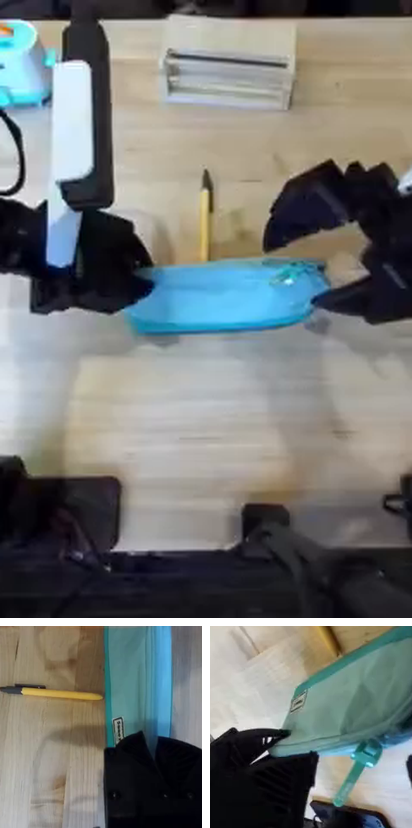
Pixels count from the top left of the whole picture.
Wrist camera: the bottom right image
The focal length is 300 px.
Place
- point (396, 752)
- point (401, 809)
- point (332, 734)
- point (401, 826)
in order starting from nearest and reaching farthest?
point (332, 734), point (396, 752), point (401, 809), point (401, 826)

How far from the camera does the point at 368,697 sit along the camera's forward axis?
22.2cm

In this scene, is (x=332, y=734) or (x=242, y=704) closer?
(x=332, y=734)

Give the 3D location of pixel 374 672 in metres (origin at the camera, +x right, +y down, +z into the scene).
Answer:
(0.049, -0.042, 0.227)

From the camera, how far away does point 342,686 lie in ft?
0.845

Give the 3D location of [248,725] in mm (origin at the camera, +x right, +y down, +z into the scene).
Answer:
(-132, -4, 681)

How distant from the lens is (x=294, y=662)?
395 mm

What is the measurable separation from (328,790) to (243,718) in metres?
0.237

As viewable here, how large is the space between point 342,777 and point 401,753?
18.8 cm

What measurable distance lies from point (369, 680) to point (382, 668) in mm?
15

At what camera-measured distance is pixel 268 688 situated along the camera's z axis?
0.497 metres

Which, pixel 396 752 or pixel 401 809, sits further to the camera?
pixel 401 809

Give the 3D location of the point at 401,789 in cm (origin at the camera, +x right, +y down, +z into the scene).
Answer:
(13.3, 9.3, 43.0)

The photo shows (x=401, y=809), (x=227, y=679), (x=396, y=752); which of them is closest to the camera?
(x=396, y=752)

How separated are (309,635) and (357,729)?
0.164 m

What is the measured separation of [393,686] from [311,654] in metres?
0.175

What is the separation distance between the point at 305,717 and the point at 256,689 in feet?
0.814

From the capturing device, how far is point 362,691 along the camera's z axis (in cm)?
23.0

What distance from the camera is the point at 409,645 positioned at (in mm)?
205

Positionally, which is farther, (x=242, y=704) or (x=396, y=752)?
(x=242, y=704)

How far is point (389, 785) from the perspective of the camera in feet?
1.462

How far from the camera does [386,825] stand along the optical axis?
520 mm

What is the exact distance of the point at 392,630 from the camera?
230mm
